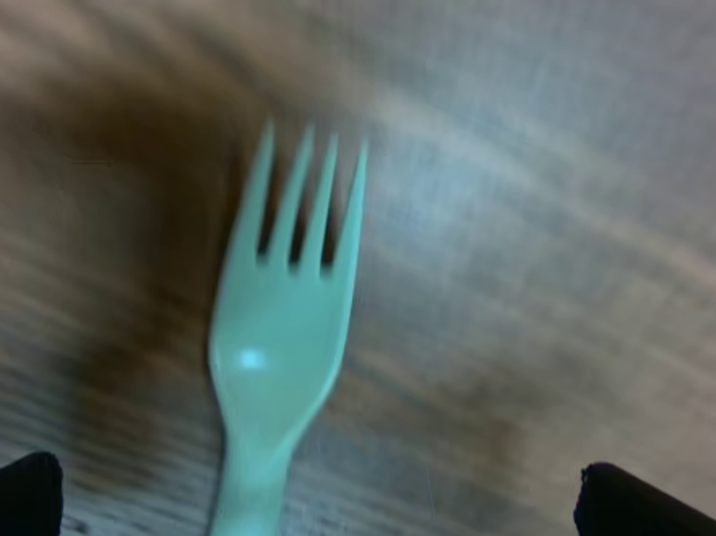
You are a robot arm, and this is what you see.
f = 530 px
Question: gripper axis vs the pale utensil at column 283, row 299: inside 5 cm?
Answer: Yes

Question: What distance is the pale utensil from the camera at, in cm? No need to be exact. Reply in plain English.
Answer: 10 cm from the camera.

